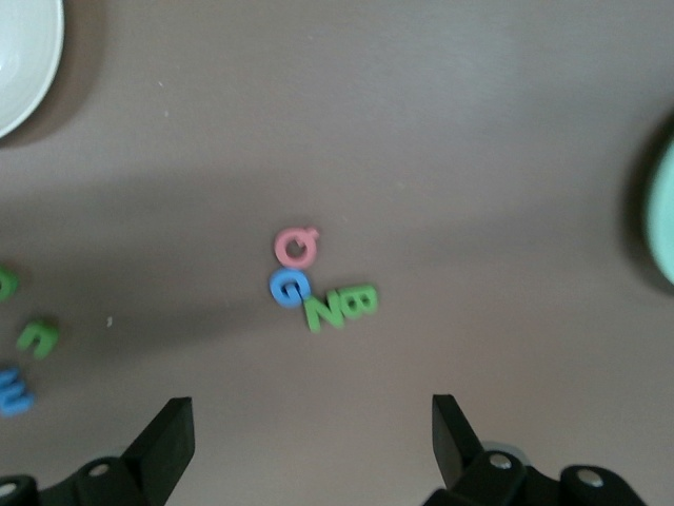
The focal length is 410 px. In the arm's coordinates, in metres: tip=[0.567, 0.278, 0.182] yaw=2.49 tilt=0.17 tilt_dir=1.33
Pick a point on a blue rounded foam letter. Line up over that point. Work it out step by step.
Blue rounded foam letter: pixel (289, 284)
Where the gripper would land: (309, 266)
Error right in the image ≈ -0.017 m
Error up in the image ≈ -0.014 m
Image right, in the arm's axes = (cos(yaw), sin(yaw)) = (cos(2.49), sin(2.49)) = (-0.795, 0.606)
Image up, in the arm's axes = (-sin(yaw), cos(yaw)) = (-0.606, -0.795)
Move = error right * image right + error up * image up = -0.017 * (-0.795, 0.606) + (-0.014) * (-0.606, -0.795) = (0.022, 0.001) m
Target = tip + move = (0.567, 0.278) + (0.022, 0.001) = (0.589, 0.279) m
Length of the move = sqrt(0.022^2 + 0.001^2) = 0.022 m
Lined up to begin with (within 0.02 m)? 0.022 >= 0.02, so no
